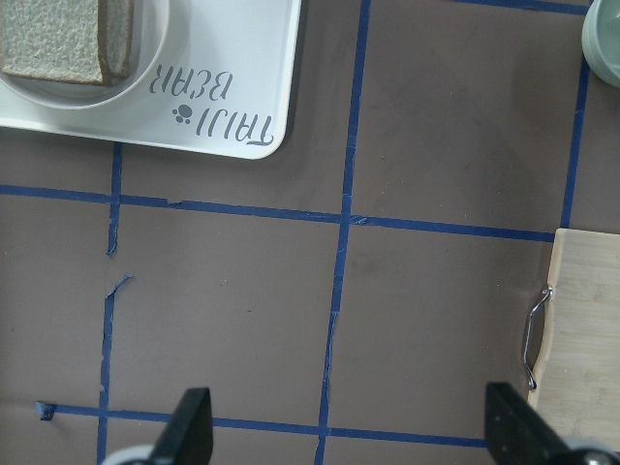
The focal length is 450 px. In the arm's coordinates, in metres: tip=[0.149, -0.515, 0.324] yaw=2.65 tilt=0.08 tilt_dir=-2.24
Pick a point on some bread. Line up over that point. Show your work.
Bread: at (63, 41)
Where the gripper would land: (320, 277)
Gap right in the image ≈ -0.241 m
Gap up in the image ≈ 0.236 m
Image right, in the arm's axes = (cos(yaw), sin(yaw)) = (cos(2.65), sin(2.65)) = (-0.882, 0.472)
Image up, in the arm's axes = (-sin(yaw), cos(yaw)) = (-0.472, -0.882)
Move = gap right × image right + gap up × image up = -0.241 × (-0.882, 0.472) + 0.236 × (-0.472, -0.882) = (0.101, -0.322) m
Goal = tip + move = (0.149, -0.515) + (0.101, -0.322) = (0.250, -0.837) m
Length of the move = √(0.101² + (-0.322)²) = 0.337 m
Lined up before moving (within 0.02 m)? 0.337 ≥ 0.02, so no
